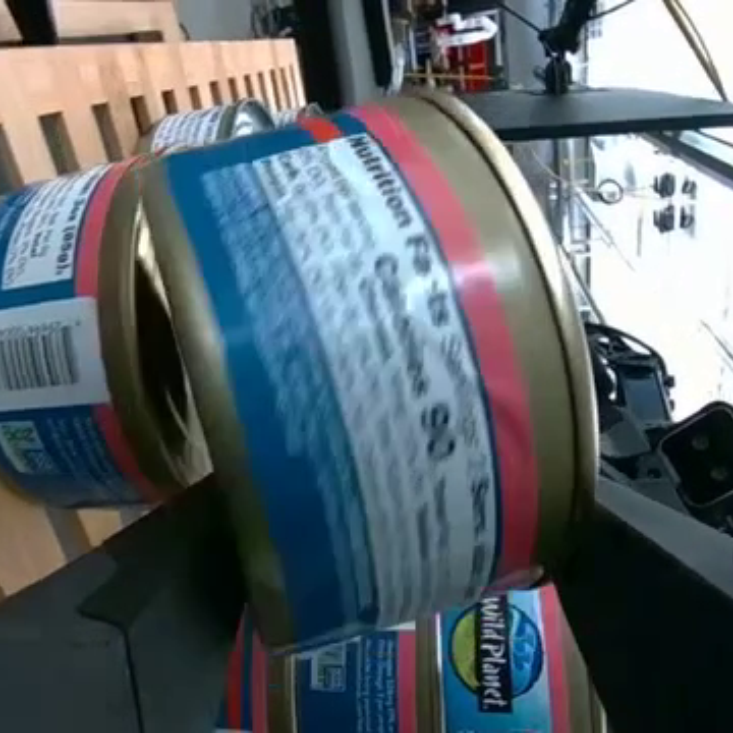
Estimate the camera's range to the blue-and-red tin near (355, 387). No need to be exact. 8 centimeters
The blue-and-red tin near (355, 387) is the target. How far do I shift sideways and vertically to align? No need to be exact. Left: 1 centimeter; up: 3 centimeters
